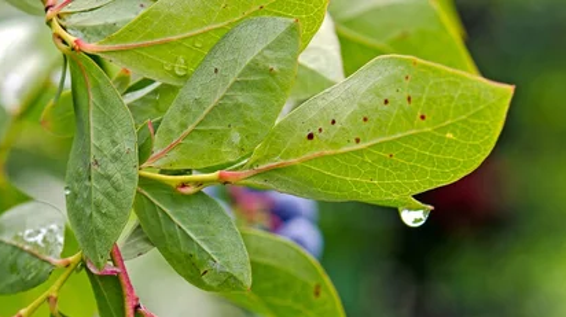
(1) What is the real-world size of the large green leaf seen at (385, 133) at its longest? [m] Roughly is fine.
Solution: Taking its longest dimension, the large green leaf seen at (385, 133) measures about 0.04 m.
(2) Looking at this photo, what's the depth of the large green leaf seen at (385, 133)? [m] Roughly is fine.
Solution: The large green leaf seen at (385, 133) has a depth from the camera of 0.25 m.
